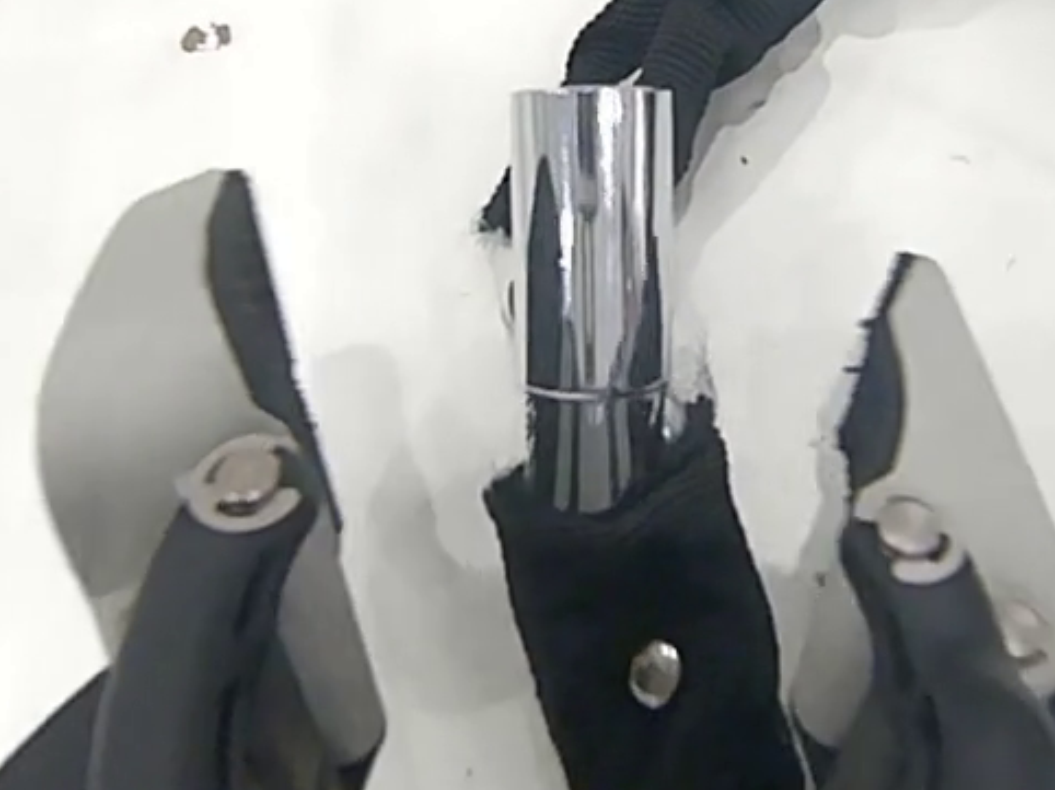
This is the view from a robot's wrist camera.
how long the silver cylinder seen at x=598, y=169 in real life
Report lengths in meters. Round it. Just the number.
0.05

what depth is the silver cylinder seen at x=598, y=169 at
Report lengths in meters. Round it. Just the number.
0.11

